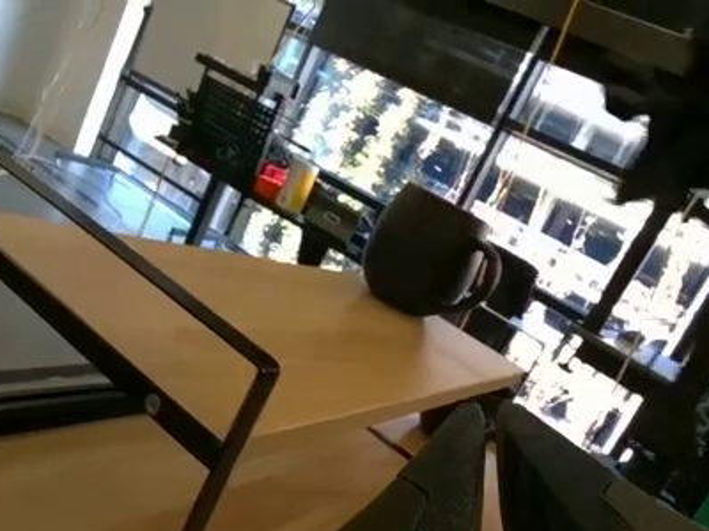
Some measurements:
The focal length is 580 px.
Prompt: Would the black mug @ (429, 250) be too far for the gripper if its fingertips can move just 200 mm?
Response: yep

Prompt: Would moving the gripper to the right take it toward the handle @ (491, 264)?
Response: yep

